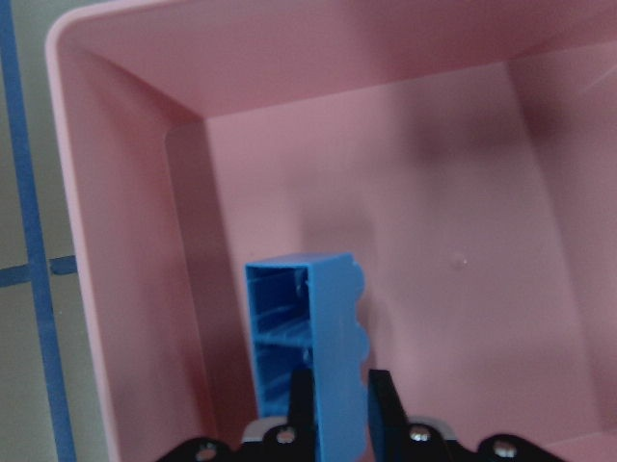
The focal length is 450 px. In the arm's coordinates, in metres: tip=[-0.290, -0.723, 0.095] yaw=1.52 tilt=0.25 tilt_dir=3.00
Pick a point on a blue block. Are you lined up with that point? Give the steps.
Blue block: pixel (313, 357)
Going straight down, the gripper lands at: (340, 380)
Offset right in the picture ≈ -0.012 m
Offset up in the picture ≈ 0.010 m
Picture right, in the arm's axes = (cos(yaw), sin(yaw)) = (cos(1.52), sin(1.52)) = (0.051, 0.999)
Picture up, in the arm's axes = (-sin(yaw), cos(yaw)) = (-0.999, 0.051)
Move = offset right × picture right + offset up × picture up = -0.012 × (0.051, 0.999) + 0.010 × (-0.999, 0.051) = (-0.011, -0.011) m
New position = tip + move = (-0.290, -0.723) + (-0.011, -0.011) = (-0.301, -0.734) m
Distance to move = √((-0.011)² + (-0.011)²) = 0.016 m
Lined up (within 0.02 m)? 0.016 < 0.02, so yes
